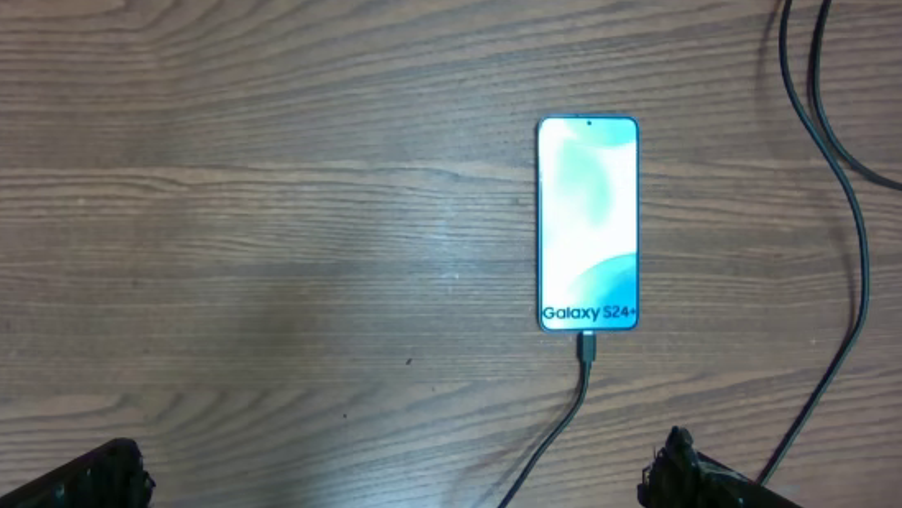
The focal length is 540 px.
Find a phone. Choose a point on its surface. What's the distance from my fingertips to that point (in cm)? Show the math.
Where the fingertips would meet: pixel (402, 471), depth ≈ 9.5 cm
Phone: pixel (587, 142), depth ≈ 39.1 cm
Forward = object depth - fingertip depth = 39.1 - 9.5 = 29.6 cm
Right of the fingertips ≈ 13.3 cm
Down from the fingertips ≈ -13.6 cm
Total distance = sqrt(forward^2 + right^2 + down^2) = sqrt(29.6^2 + 13.3^2 + (-13.6)^2) = 35.2 cm
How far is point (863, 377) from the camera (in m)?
0.421
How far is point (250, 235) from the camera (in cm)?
38.5
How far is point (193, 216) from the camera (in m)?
0.382
